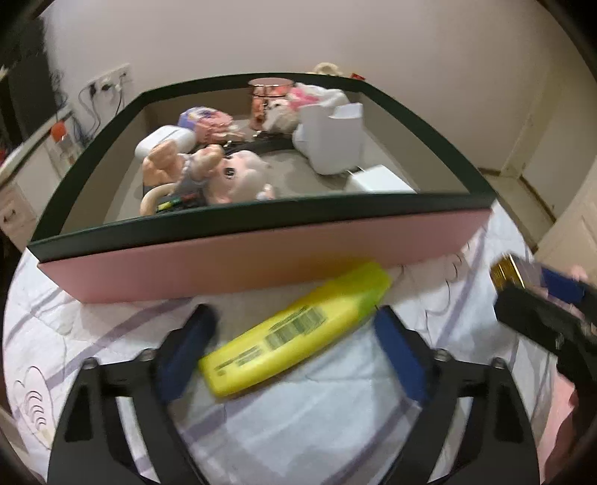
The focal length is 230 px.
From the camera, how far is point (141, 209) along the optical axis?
10.3 centimetres

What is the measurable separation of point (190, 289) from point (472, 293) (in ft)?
0.59

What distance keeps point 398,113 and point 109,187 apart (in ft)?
0.91

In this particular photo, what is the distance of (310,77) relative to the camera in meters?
0.23

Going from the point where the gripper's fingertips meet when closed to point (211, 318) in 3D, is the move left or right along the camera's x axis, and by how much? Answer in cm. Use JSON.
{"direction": "left", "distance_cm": 3.8}

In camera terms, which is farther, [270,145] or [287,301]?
[270,145]

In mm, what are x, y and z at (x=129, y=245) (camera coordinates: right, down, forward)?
(-64, 0, 74)

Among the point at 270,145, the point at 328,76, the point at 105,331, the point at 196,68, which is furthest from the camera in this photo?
the point at 196,68

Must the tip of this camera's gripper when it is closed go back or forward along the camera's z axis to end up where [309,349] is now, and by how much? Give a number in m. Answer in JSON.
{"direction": "back", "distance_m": 0.039}

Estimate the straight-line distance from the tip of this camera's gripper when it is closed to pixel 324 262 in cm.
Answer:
3.8

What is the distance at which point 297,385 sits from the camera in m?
0.09

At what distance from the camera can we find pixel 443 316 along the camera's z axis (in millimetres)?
114

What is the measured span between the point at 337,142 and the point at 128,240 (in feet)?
0.48

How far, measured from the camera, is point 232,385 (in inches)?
3.16

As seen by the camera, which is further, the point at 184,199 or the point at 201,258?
the point at 184,199

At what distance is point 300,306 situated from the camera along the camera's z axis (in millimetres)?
101

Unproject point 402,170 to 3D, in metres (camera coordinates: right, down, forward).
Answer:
(0.106, -0.072, 0.197)

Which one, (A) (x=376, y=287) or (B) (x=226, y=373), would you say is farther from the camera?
(A) (x=376, y=287)

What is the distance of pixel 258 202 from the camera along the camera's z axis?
0.250 feet

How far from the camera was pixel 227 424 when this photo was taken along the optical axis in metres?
0.08

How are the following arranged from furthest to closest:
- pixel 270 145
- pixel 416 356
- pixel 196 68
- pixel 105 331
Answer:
pixel 196 68
pixel 270 145
pixel 105 331
pixel 416 356

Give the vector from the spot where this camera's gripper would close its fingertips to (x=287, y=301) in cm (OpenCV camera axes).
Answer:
(-0.2, -0.6, -1.4)

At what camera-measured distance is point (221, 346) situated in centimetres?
9.9

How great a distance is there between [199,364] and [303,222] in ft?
0.26

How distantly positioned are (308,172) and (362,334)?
128 mm

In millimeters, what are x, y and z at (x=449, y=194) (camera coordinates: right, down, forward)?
(77, -25, 93)

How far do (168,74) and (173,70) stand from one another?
2.6 centimetres
